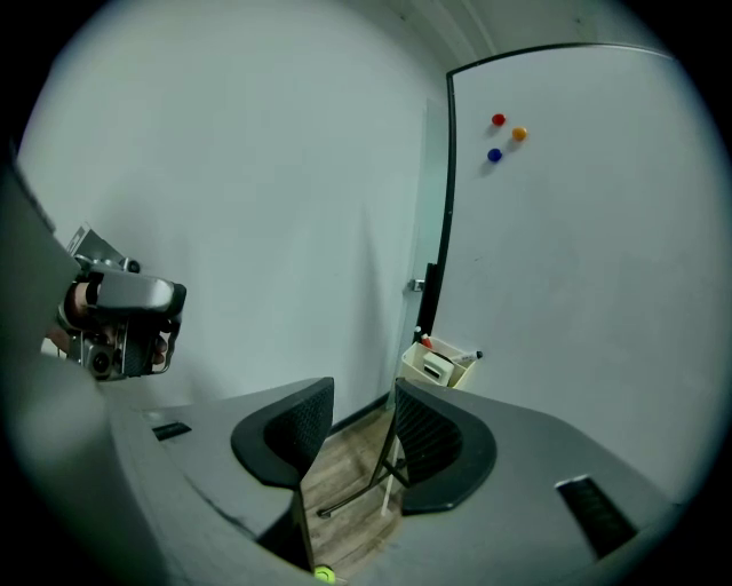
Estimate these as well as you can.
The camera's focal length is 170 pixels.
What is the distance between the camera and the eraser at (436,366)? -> 26.2 centimetres
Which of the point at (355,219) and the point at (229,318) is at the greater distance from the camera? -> the point at (355,219)
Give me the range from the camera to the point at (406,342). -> 112.4 centimetres
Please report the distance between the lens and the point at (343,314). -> 80.0 centimetres
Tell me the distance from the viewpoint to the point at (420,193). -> 94.3 centimetres
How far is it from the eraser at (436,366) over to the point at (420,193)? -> 101.0 centimetres
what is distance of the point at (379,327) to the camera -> 99.1 centimetres
